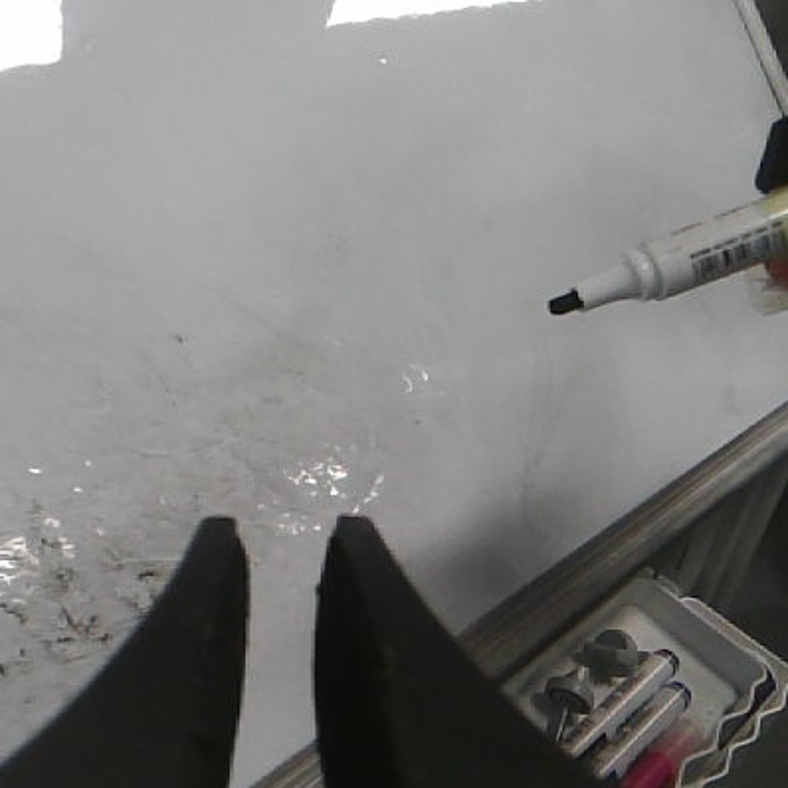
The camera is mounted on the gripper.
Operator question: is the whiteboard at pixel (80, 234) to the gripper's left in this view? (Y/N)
Y.
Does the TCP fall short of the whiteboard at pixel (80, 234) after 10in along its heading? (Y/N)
N.
